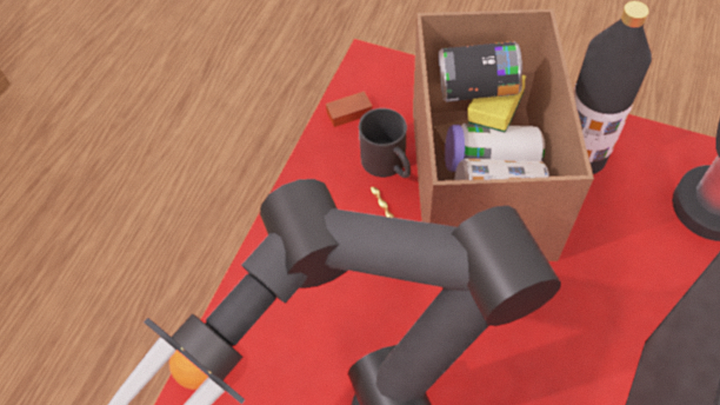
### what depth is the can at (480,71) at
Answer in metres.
~0.968 metres

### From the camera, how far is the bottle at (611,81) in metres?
~0.953 metres

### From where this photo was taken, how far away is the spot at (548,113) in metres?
~1.059 metres

